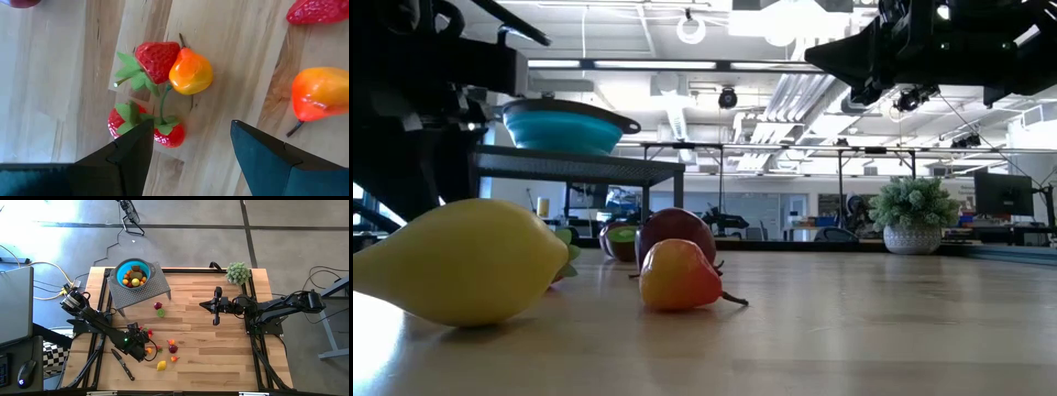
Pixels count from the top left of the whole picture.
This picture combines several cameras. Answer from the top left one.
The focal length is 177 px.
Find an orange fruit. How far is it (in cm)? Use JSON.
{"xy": [190, 74], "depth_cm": 11.3}
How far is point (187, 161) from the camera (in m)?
0.146
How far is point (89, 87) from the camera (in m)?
0.173
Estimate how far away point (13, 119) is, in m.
0.208
